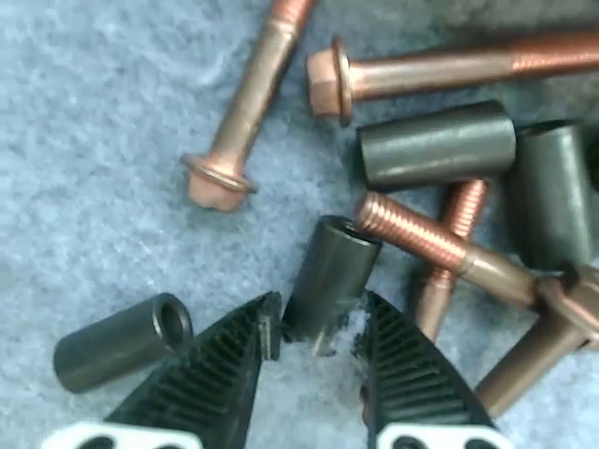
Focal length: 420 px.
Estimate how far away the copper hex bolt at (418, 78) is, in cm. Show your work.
Real size: about 5.4 cm
Edges: (309, 81), (549, 75)
Size in pixels = sqrt((549 - 309)^2 + (81 - 75)^2) = 240 px
Depth = focal length * real size / size in pixels = 420 * 5.4 / 240 = 9.4 cm
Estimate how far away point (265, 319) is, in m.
0.10
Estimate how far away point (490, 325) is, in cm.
11.8
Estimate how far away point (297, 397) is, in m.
0.13
